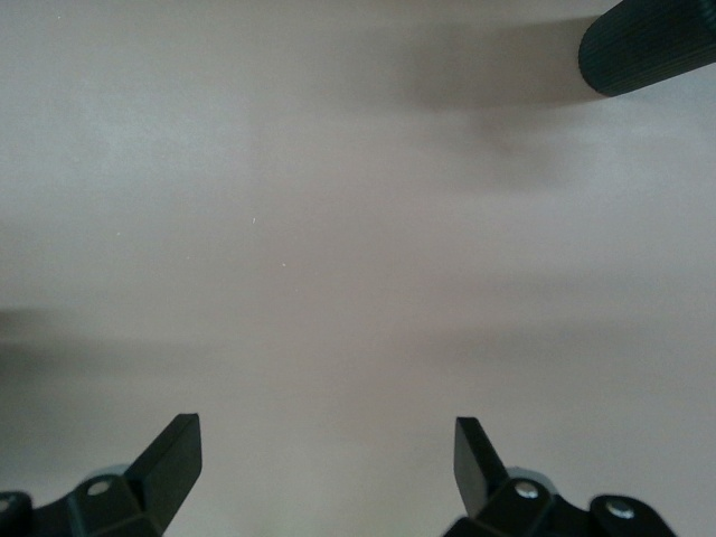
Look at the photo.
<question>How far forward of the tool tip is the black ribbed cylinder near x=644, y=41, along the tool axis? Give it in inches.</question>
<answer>10.0 inches</answer>
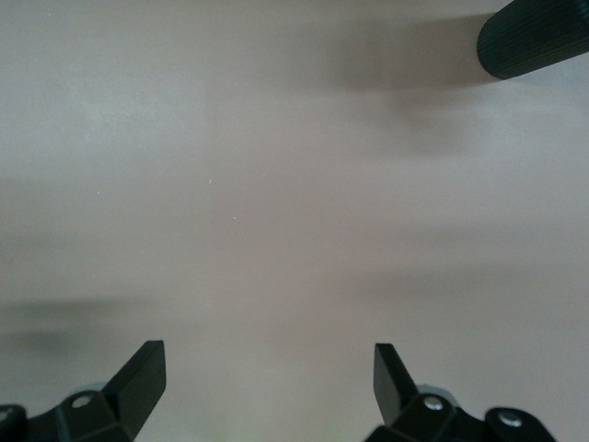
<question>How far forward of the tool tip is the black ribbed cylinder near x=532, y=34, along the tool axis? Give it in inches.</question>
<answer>9.9 inches</answer>
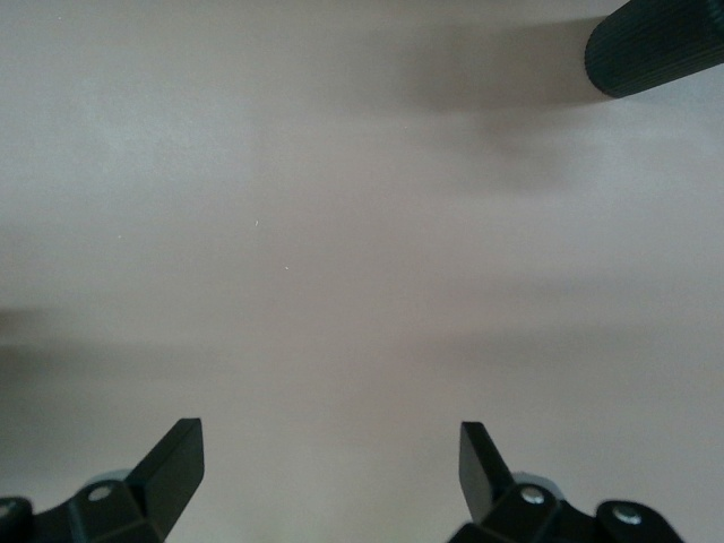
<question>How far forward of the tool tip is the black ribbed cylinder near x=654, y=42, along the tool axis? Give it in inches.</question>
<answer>9.9 inches</answer>
